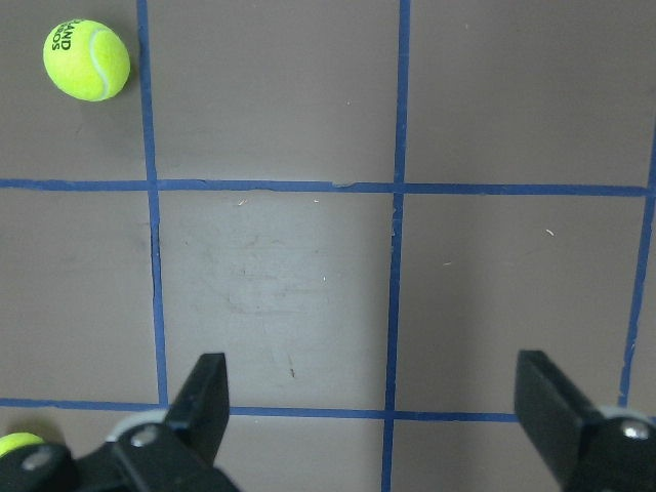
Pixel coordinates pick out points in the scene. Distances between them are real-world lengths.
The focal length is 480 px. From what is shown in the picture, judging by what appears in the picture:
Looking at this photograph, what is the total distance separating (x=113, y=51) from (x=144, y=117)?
0.215 ft

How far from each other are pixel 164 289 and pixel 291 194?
163mm

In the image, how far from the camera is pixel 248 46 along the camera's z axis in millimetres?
440

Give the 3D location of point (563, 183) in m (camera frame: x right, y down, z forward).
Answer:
(0.216, -0.057, 0.455)

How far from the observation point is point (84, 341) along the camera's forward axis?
1.637 feet

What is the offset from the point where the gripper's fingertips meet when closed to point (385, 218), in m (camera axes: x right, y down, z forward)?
(0.037, -0.063, 0.307)

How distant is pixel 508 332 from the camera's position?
484 mm

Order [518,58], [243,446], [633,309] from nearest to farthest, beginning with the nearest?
1. [518,58]
2. [633,309]
3. [243,446]

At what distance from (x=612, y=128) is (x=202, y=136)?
1.262ft

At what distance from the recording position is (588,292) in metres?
0.474

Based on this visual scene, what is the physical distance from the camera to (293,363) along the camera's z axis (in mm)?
497

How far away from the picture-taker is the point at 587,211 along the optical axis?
18.09 inches

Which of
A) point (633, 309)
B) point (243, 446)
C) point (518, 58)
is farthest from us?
point (243, 446)

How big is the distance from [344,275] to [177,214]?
6.89 inches

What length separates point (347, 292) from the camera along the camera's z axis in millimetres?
481

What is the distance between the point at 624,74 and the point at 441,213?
20.7 centimetres

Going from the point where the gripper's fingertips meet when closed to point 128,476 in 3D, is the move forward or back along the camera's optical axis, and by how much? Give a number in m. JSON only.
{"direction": "back", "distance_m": 0.071}

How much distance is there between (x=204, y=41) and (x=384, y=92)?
17.3 cm

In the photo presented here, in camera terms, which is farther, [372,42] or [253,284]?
[253,284]

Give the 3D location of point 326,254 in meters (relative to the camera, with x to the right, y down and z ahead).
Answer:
(-0.010, 0.010, 0.474)

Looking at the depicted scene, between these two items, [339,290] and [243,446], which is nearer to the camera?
[339,290]

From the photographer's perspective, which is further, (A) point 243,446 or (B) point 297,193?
(A) point 243,446

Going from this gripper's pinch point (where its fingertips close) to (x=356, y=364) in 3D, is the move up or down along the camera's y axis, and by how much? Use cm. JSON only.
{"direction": "down", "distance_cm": 8.5}

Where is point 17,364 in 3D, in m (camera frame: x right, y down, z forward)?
(-0.338, 0.128, 0.506)

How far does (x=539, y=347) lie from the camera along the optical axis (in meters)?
0.487

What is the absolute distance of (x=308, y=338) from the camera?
19.35 inches

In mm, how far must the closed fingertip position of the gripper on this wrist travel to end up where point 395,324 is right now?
333
